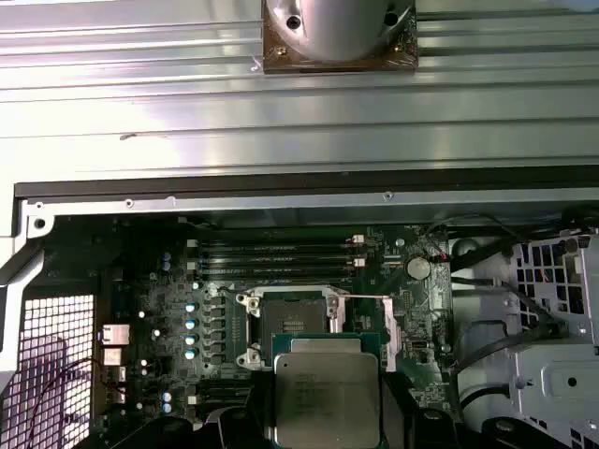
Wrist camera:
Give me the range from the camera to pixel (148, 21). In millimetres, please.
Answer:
401
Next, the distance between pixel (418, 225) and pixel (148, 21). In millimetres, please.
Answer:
360
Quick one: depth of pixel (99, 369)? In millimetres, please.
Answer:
306
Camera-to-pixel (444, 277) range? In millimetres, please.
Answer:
334
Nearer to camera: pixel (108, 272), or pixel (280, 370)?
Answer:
pixel (280, 370)
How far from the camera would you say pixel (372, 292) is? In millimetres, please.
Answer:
334
